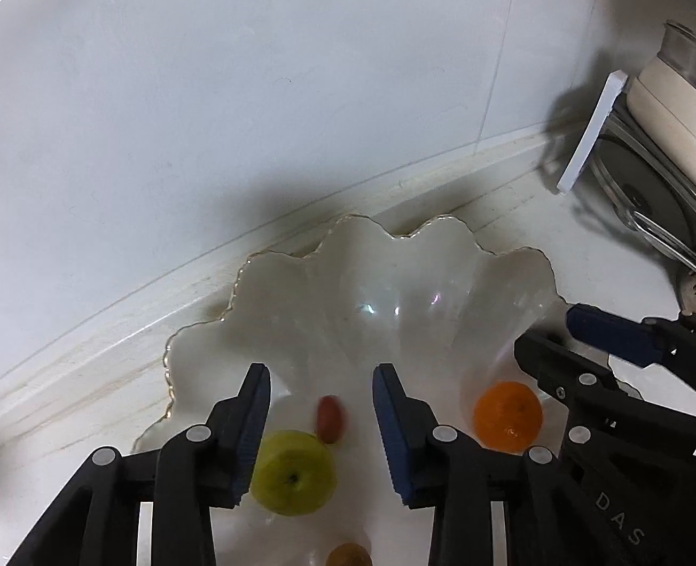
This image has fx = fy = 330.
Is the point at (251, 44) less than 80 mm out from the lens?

no

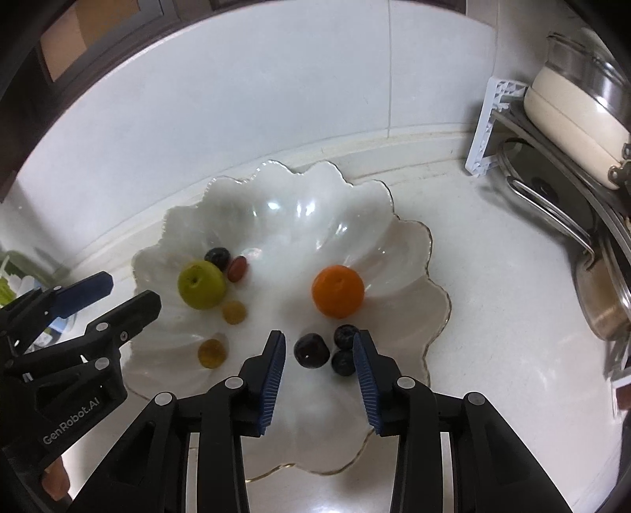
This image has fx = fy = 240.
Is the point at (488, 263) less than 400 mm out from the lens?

yes

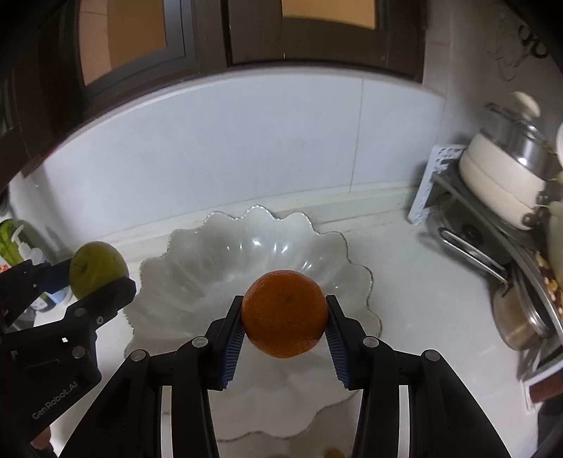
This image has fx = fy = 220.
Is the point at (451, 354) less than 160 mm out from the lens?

no

